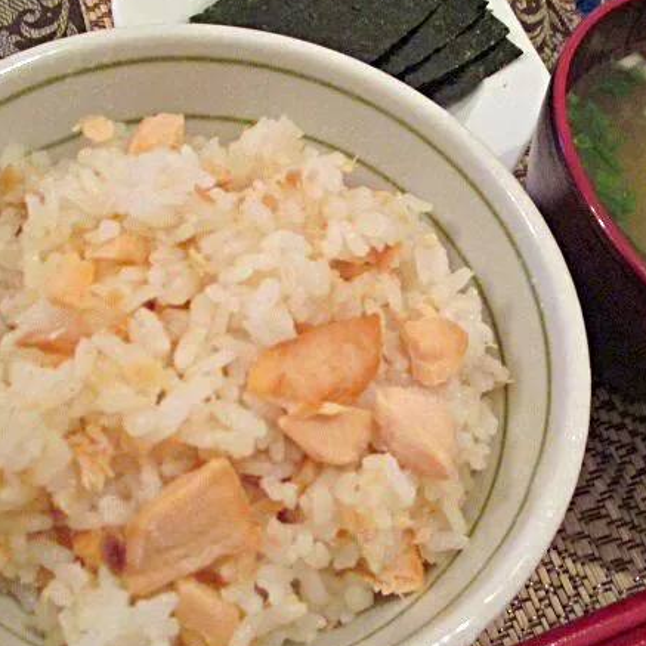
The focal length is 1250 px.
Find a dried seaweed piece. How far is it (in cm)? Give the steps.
Position in the image: (459, 51)
Endpoints: (408, 85), (503, 22)
Apparent size = √((503 − 408)² + (85 − 22)²) = 114 px
True size ≈ 2.9 cm
Distance = focal length × true size ÷ apparent size = 1250 × 2.9 ÷ 114 = 31.8 cm
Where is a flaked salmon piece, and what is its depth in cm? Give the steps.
Position in the image: (188, 528)
Endpoints: (124, 577), (241, 488)
Apparent size = √((241 − 124)² + (577 − 488)²) = 147 px
True size ≈ 2.6 cm
Distance = focal length × true size ÷ apparent size = 1250 × 2.6 ÷ 147 = 22.1 cm
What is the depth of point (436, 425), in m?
0.233
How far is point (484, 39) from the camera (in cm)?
32.4
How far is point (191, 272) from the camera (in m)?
0.239
